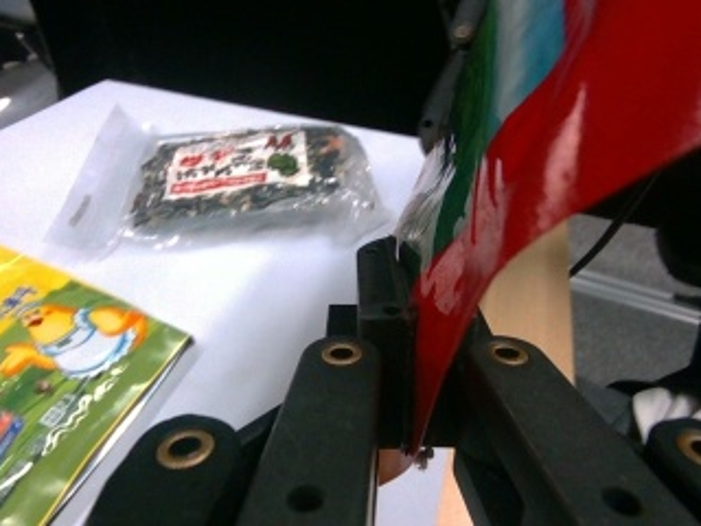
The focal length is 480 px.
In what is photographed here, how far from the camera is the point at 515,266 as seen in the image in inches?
15.91

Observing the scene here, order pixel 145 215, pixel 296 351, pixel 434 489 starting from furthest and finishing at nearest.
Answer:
1. pixel 145 215
2. pixel 296 351
3. pixel 434 489

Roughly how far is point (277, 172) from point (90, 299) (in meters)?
0.171

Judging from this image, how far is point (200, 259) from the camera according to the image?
35.6cm

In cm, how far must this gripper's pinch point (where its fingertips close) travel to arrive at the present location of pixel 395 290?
1.6

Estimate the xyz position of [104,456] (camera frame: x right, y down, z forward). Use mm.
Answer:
(-124, 97, 238)

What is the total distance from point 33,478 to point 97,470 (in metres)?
0.028

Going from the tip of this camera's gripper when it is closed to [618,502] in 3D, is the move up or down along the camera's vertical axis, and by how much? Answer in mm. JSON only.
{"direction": "down", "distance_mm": 18}

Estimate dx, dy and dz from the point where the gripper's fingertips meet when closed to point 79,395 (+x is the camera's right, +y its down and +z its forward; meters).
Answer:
(-0.148, 0.060, 0.128)

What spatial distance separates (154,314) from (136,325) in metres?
0.032

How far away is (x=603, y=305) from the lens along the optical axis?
4.028 ft

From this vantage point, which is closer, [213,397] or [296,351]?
[213,397]

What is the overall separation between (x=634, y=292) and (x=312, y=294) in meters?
1.227

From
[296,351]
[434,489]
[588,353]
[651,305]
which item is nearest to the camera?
[434,489]

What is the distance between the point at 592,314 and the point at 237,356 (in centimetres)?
114.3

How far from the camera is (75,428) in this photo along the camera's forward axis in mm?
230

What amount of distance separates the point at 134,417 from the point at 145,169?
24.3 centimetres

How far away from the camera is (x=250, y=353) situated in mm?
294

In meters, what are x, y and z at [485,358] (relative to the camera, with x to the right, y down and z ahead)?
(0.021, 0.015, 0.076)

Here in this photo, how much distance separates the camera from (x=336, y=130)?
1.516 feet

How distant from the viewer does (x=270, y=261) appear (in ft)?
1.179

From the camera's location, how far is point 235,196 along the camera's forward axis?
1.238ft

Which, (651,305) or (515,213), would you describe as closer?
(515,213)

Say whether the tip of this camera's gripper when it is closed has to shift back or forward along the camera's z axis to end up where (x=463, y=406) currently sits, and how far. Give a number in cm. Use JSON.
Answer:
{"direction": "back", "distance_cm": 3.2}

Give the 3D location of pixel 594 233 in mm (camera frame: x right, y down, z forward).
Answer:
(716, -87, 1387)

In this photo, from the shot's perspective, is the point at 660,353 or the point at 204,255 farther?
the point at 660,353

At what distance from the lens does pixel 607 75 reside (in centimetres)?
5.1
